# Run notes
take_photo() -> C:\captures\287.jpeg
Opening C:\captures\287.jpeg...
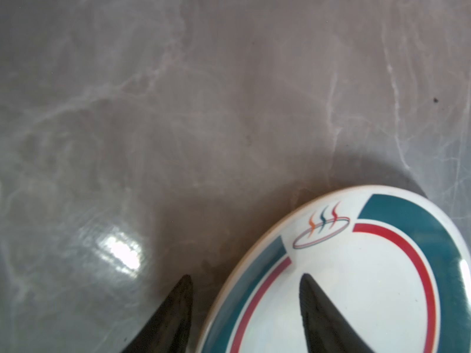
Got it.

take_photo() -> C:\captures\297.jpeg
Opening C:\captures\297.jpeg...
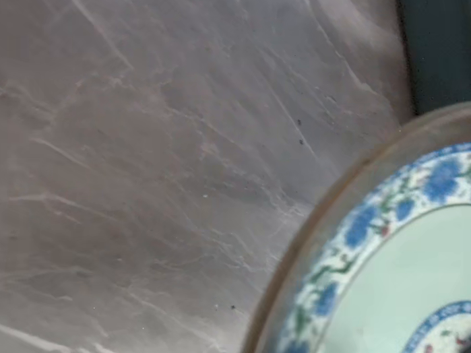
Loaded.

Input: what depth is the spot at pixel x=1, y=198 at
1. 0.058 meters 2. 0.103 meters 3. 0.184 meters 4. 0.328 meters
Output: 3
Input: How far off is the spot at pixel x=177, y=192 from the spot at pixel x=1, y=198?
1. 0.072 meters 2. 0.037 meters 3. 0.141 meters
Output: 1
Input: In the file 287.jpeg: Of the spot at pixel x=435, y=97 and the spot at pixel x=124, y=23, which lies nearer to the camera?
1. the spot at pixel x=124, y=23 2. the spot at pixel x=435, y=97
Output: 1
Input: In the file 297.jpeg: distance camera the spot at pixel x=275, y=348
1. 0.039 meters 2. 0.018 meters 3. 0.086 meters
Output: 3
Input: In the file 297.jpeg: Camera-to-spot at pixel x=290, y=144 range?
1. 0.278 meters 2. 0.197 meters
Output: 1
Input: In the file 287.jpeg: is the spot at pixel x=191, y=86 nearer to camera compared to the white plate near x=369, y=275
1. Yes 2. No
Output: 1
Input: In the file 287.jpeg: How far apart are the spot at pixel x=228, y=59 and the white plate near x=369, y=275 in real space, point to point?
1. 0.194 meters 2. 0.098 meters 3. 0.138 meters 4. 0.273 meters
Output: 3
